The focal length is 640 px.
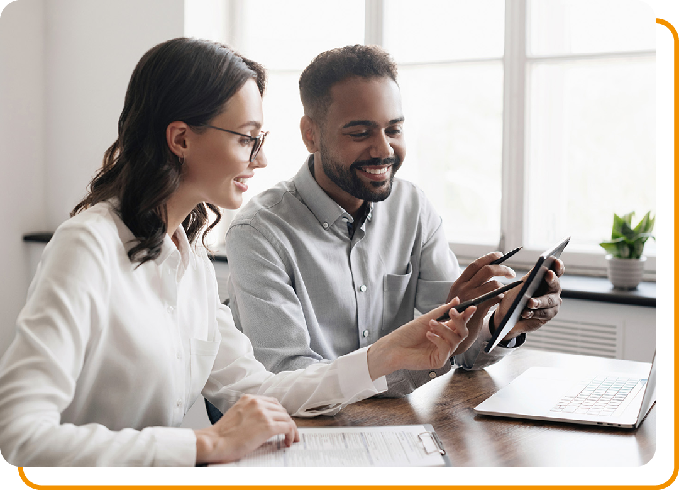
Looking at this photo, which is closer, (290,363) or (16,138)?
(290,363)

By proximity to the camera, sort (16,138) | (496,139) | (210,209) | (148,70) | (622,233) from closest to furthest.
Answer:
(148,70) → (210,209) → (622,233) → (496,139) → (16,138)

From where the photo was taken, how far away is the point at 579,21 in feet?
9.61

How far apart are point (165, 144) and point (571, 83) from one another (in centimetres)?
237

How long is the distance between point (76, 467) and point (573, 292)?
212cm

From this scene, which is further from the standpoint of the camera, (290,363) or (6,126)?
(6,126)

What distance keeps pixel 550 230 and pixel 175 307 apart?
233 cm

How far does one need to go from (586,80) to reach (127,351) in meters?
2.59

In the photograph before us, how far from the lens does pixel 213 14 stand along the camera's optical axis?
356 centimetres

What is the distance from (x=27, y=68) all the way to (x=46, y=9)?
0.37m

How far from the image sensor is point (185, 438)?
94 cm

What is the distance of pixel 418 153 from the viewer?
3.34 metres

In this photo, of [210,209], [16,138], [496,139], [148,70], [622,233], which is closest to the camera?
[148,70]

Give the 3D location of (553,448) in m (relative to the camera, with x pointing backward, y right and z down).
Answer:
(-1.06, 0.35, 0.33)

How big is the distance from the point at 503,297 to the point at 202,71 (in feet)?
2.77

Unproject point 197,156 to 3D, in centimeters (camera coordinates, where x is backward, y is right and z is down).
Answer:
(-118, -26, -16)

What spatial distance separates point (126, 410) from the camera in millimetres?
1079

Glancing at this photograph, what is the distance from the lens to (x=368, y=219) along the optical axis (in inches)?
73.3

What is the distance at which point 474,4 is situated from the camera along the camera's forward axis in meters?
3.13

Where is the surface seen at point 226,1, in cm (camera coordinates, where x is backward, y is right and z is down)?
(-364, -64, -138)

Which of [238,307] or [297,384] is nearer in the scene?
[297,384]

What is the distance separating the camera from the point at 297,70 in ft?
11.7

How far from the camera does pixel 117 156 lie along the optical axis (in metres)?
1.21
